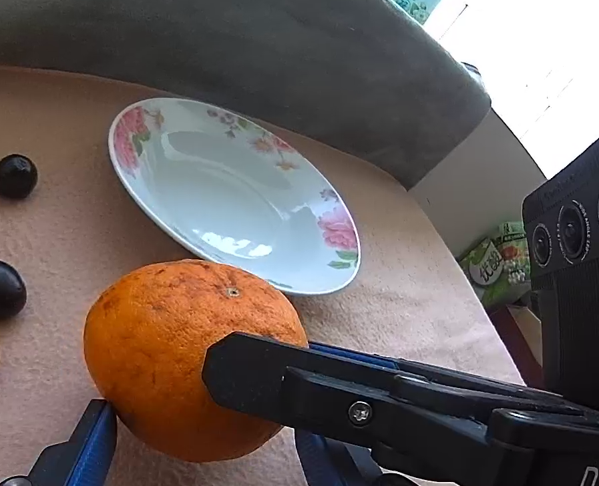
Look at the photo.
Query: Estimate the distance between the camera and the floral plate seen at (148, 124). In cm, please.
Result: 25.1 cm
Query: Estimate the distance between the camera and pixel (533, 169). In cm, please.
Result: 70.5 cm
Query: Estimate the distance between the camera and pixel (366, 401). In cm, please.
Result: 7.7 cm
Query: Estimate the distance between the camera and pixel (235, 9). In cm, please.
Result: 27.6 cm
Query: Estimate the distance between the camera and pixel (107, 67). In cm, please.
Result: 26.7 cm
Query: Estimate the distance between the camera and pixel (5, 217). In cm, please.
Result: 16.2 cm
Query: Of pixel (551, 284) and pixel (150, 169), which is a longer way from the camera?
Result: pixel (150, 169)
